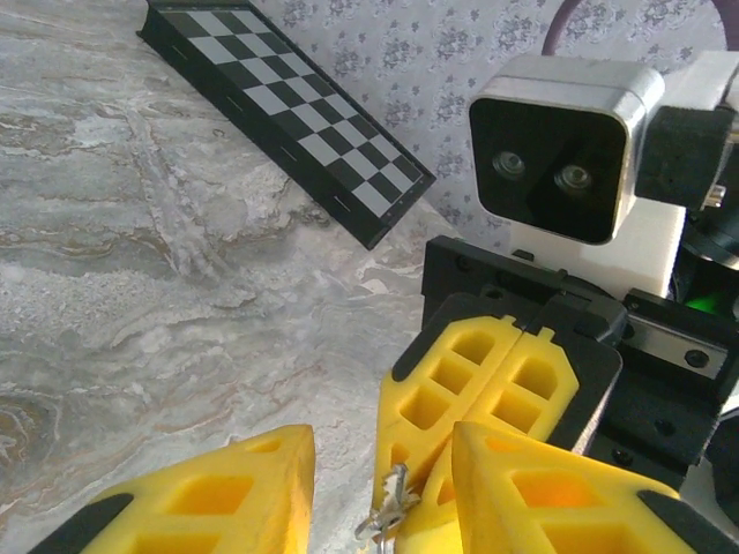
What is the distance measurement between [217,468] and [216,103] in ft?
1.660

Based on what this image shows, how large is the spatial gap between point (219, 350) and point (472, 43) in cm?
54.1

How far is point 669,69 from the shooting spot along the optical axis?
0.550 meters

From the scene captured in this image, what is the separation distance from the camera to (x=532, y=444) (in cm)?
7.8

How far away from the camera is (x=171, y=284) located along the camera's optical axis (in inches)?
13.54

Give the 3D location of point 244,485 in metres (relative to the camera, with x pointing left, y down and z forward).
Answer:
(0.020, 0.032, 0.070)

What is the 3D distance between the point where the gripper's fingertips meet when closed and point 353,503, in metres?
0.268

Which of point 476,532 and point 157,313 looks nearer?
point 476,532

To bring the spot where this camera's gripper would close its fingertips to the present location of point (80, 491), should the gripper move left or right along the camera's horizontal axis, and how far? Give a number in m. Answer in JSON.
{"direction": "left", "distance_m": 0.159}

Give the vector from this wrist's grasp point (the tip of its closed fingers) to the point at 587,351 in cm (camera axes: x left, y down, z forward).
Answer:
(-5.5, -1.6, 2.6)

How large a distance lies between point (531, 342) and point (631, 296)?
4.3cm

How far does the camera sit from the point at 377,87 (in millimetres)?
710

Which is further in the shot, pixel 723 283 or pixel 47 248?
pixel 47 248

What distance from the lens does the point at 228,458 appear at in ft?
0.241

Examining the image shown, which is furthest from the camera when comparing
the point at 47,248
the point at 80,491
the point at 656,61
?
the point at 656,61

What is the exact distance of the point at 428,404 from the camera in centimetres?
12.1

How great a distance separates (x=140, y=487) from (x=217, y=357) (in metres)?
0.281

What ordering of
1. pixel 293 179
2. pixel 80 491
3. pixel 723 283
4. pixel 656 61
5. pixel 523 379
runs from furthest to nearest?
pixel 656 61 > pixel 293 179 > pixel 80 491 > pixel 723 283 > pixel 523 379

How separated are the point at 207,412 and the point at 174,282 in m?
0.106

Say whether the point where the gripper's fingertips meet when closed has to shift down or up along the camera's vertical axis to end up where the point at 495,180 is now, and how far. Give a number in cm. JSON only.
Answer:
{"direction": "up", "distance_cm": 6.3}

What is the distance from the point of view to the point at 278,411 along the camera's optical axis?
0.335 m

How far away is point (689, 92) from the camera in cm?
10.7

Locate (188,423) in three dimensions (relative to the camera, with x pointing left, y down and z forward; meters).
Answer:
(0.121, 0.095, 0.293)

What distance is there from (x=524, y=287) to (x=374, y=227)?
0.357 meters

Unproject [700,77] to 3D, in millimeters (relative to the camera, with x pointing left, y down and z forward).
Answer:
(-80, -49, 110)

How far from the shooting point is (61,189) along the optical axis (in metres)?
0.335
